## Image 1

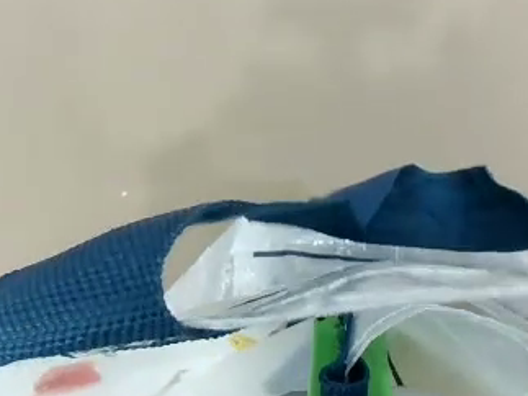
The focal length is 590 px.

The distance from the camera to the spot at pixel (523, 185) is 30.4cm.
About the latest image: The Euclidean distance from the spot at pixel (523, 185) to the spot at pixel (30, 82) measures 29.1cm.
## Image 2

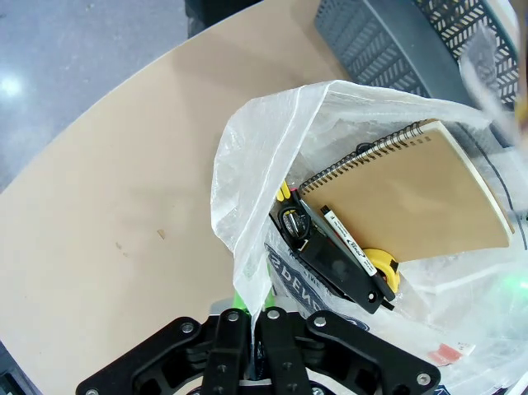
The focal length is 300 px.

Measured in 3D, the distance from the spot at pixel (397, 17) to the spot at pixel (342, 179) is 31.0cm.
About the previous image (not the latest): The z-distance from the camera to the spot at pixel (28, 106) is 33.4cm.
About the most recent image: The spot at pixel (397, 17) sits 37.5cm from the camera.
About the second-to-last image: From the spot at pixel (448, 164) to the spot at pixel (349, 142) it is 5.5cm.
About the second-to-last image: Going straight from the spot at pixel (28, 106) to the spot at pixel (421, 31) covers 23.0cm.
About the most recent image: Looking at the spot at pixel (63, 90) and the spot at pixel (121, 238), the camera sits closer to the spot at pixel (121, 238).
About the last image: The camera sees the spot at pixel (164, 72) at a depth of 34.3cm.
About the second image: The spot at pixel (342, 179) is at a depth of 29.1cm.
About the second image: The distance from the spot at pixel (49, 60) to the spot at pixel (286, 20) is 146.7cm.
